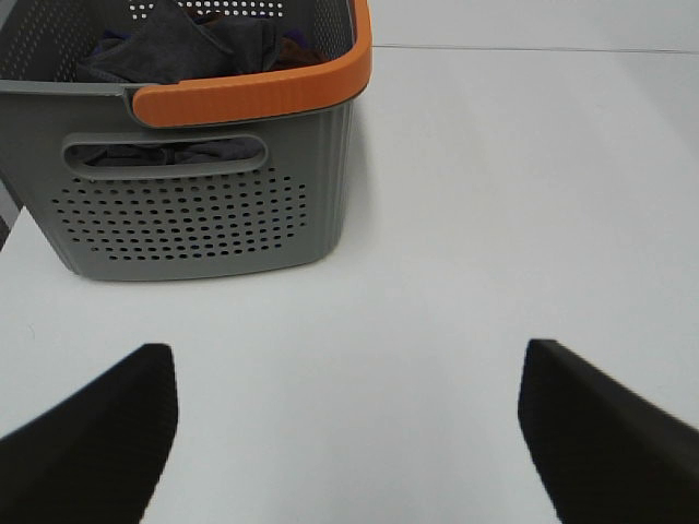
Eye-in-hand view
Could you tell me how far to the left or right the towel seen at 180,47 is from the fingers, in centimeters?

Left 14.0 cm

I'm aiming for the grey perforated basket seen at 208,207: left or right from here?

Left

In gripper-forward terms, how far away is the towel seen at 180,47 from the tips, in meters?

0.403 m

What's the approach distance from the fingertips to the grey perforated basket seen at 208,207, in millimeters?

256 mm

